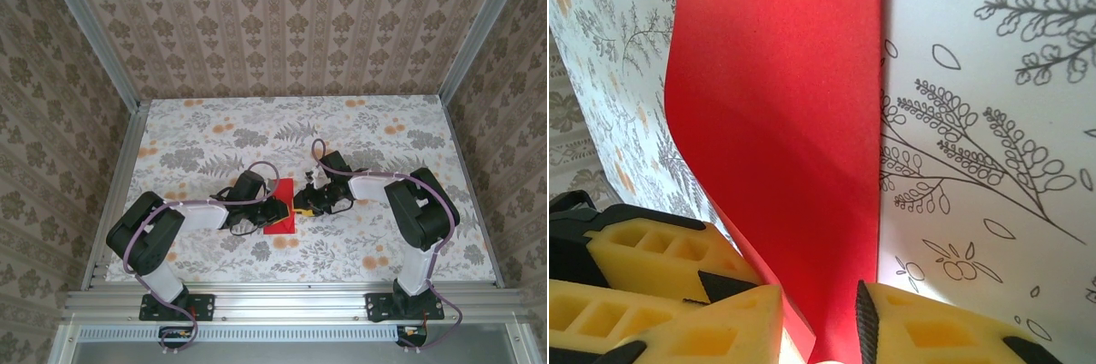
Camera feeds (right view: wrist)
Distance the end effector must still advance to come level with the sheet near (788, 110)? 3.9 cm.
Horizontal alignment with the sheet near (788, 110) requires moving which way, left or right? Left.
